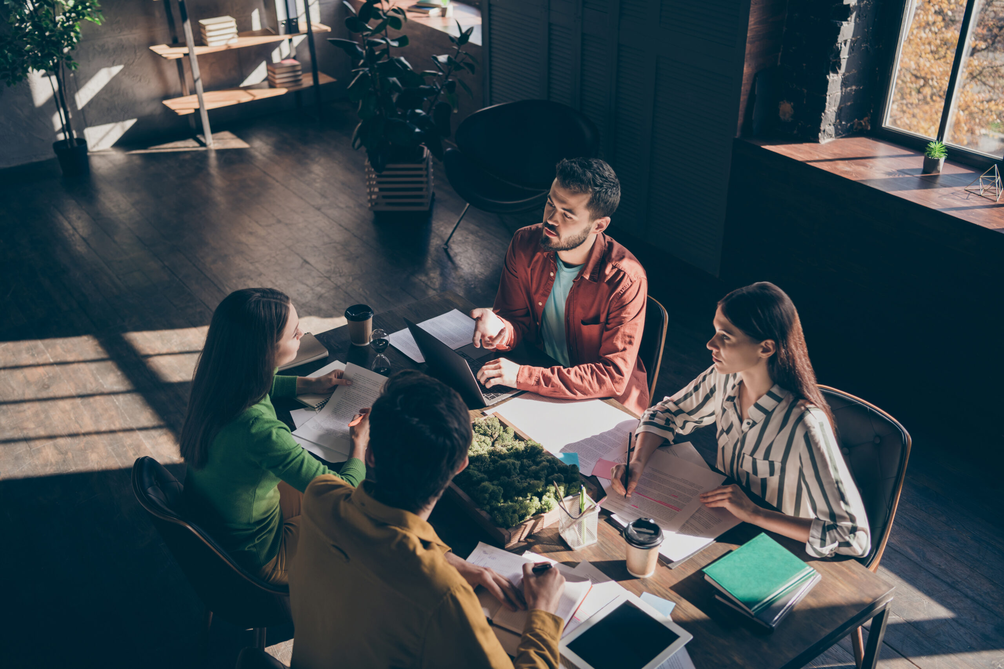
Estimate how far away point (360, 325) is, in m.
2.629
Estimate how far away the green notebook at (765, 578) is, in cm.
175.0
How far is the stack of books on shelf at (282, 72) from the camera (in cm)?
693.4
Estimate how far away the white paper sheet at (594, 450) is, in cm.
221.7
